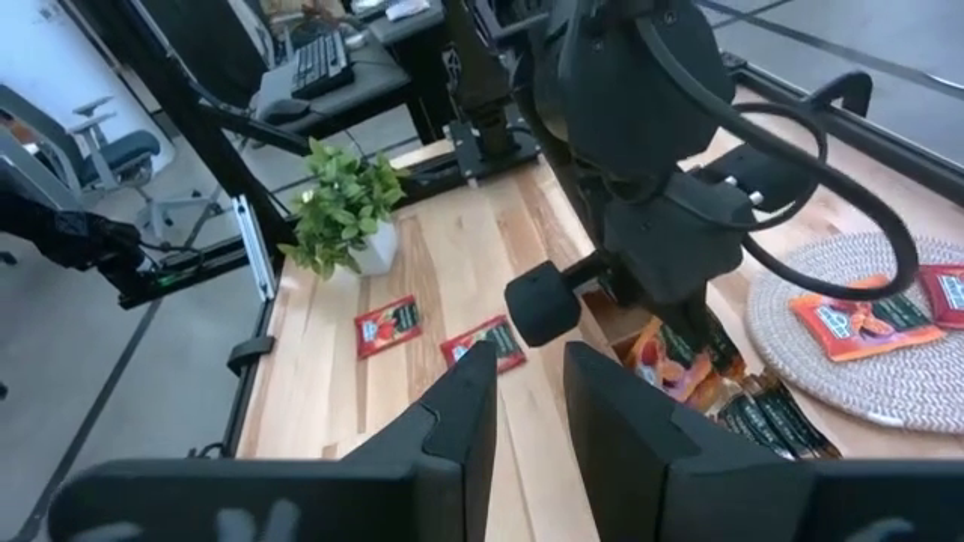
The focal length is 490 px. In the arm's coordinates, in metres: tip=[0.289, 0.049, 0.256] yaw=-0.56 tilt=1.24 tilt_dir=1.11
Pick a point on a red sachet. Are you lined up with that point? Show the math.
Red sachet: pixel (942, 277)
Where the gripper would land if lowered straight down: below the picture
Error right in the picture ≈ 0.284 m
Error up in the picture ≈ 0.215 m
Picture right, in the arm's axes = (cos(yaw), sin(yaw)) = (cos(-0.56), sin(-0.56)) = (0.847, -0.531)
Picture up, in the arm's axes = (-sin(yaw), cos(yaw)) = (0.531, 0.847)
Move = error right · picture right + error up · picture up = 0.284 · (0.847, -0.531) + 0.215 · (0.531, 0.847) = (0.355, 0.031) m
Target = tip + move = (0.289, 0.049) + (0.355, 0.031) = (0.644, 0.080) m
Length of the move = √(0.355² + 0.031²) = 0.356 m
Lined up (within 0.02 m)? 0.356 ≥ 0.02, so no
